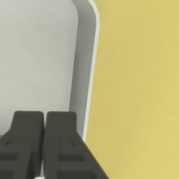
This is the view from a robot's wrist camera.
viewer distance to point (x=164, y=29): 321 mm
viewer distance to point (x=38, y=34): 294 mm
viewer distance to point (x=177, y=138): 360 mm
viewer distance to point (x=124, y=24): 311 mm
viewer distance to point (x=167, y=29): 322 mm
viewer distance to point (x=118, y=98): 332 mm
